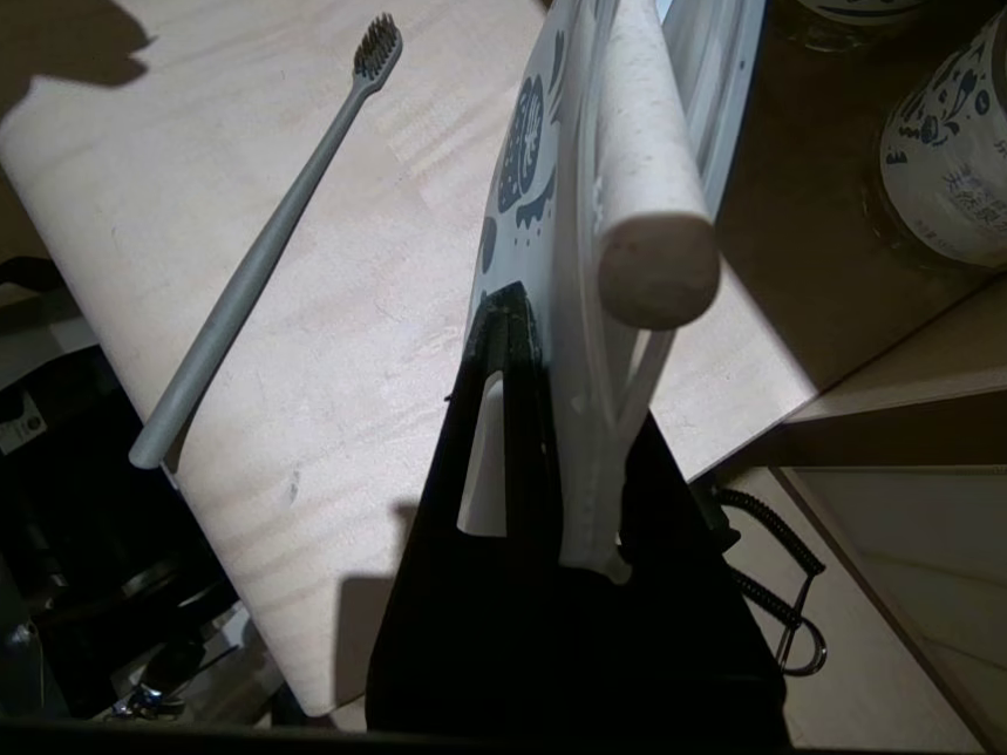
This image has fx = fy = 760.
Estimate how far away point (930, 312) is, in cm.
26.9
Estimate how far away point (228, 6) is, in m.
0.289
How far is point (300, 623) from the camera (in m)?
0.253
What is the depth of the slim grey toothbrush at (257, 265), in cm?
26.6
